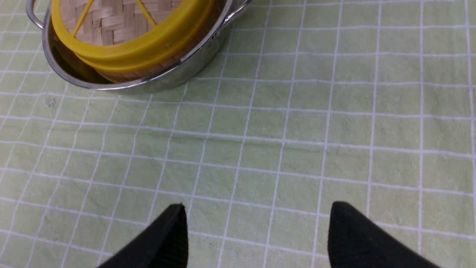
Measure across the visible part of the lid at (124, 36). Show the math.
True size ≈ 16.8 cm
Endpoints: (58, 36), (195, 36)
Size in pixels = 195 - 58 = 137 px
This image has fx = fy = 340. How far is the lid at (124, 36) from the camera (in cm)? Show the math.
Depth = focal length × true size / size in pixels = 340 × 16.8 / 137 = 41.7 cm
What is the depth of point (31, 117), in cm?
50.4
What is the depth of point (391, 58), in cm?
39.6
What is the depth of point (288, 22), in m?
0.453
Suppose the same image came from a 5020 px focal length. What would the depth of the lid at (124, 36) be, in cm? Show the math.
Depth = focal length × true size / size in pixels = 5020 × 16.8 / 137 = 615.6 cm
